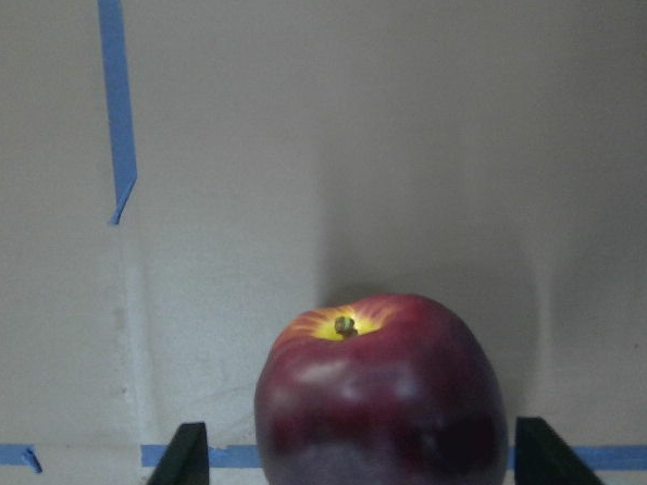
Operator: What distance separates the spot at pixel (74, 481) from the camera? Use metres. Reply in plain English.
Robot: The z-distance from the camera to the spot at pixel (74, 481) is 0.223 m.
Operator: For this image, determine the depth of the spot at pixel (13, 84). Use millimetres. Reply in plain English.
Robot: Relative to the camera, the spot at pixel (13, 84) sits at a depth of 207 mm.
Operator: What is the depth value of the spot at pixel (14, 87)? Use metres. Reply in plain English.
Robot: The range from the camera to the spot at pixel (14, 87) is 0.207 m.
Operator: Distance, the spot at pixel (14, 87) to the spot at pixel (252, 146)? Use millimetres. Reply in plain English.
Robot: The distance separating the spot at pixel (14, 87) and the spot at pixel (252, 146) is roughly 104 mm.
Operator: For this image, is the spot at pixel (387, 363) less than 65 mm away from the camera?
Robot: no
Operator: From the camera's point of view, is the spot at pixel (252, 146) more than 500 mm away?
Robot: no
